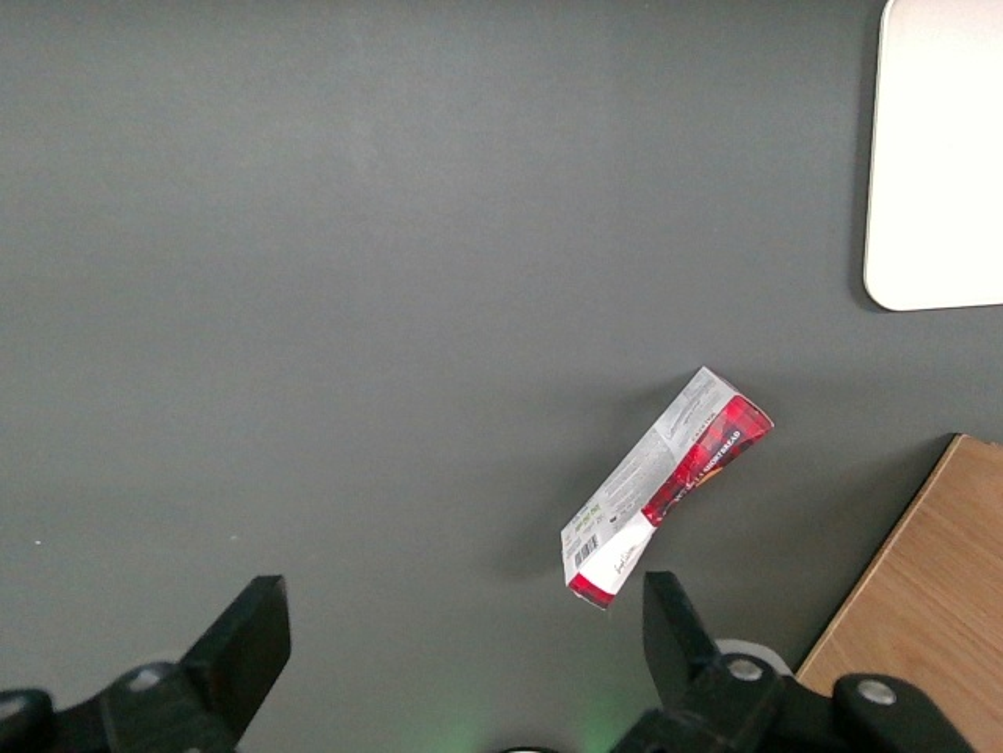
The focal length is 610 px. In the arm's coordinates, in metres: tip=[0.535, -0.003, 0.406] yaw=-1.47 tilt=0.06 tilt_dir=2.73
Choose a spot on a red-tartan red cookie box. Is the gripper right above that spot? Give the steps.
Red-tartan red cookie box: at (712, 422)
Going straight down, the gripper lands at: (504, 343)
Gap right in the picture ≈ 0.163 m
Gap up in the picture ≈ -0.048 m
Picture right, in the arm's axes = (cos(yaw), sin(yaw)) = (cos(-1.47), sin(-1.47)) = (0.101, -0.995)
Picture up, in the arm's axes = (-sin(yaw), cos(yaw)) = (0.995, 0.101)
Move = gap right × picture right + gap up × picture up = 0.163 × (0.101, -0.995) + (-0.048) × (0.995, 0.101) = (-0.031, -0.167) m
Goal = tip + move = (0.535, -0.003) + (-0.031, -0.167) = (0.504, -0.170) m
Distance to move = √((-0.031)² + (-0.167)²) = 0.170 m
Lined up (within 0.02 m)? 0.170 ≥ 0.02, so no
